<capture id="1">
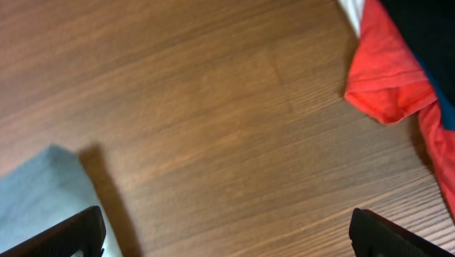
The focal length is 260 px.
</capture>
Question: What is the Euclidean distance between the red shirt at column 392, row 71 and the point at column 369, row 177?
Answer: 131 mm

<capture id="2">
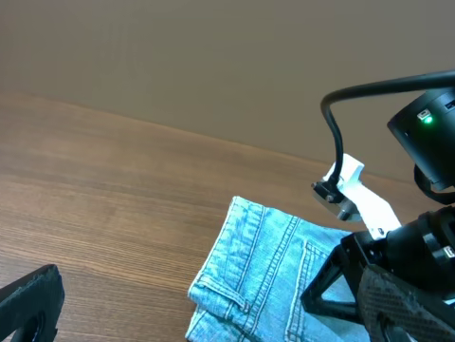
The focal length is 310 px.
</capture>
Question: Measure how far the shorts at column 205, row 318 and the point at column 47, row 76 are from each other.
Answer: 518 mm

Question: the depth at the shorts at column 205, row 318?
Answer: 267 mm

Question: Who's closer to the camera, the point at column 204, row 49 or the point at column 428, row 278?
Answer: The point at column 428, row 278

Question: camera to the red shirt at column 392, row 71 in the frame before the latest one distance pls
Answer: 303 mm

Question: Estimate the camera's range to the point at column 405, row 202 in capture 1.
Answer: 296 mm

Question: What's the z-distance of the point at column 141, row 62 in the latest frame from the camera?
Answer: 536 mm

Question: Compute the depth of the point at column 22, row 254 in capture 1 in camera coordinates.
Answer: 61 mm

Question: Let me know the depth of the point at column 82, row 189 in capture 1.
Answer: 298 mm

